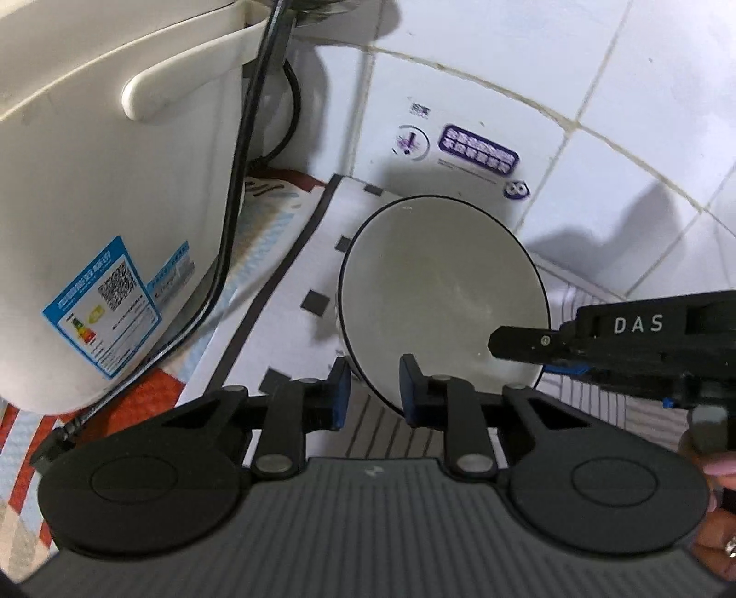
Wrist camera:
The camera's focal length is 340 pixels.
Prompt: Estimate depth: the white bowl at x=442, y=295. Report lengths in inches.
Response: Seen from the camera, the white bowl at x=442, y=295 lies at a depth of 6.8 in.

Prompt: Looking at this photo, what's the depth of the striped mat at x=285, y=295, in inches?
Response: Looking through the camera, the striped mat at x=285, y=295 is about 8.3 in away.

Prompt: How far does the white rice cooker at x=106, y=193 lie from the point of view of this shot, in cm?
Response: Along the camera's viewing axis, the white rice cooker at x=106, y=193 is 9.1 cm out.

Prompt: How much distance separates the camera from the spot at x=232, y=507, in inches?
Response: Along the camera's viewing axis, the spot at x=232, y=507 is 1.8 in out.

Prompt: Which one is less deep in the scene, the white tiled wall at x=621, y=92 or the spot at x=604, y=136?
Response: Out of the white tiled wall at x=621, y=92 and the spot at x=604, y=136, closest to the camera is the white tiled wall at x=621, y=92.

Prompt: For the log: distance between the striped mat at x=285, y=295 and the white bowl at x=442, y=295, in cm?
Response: The actual distance between the striped mat at x=285, y=295 and the white bowl at x=442, y=295 is close to 9.6 cm.

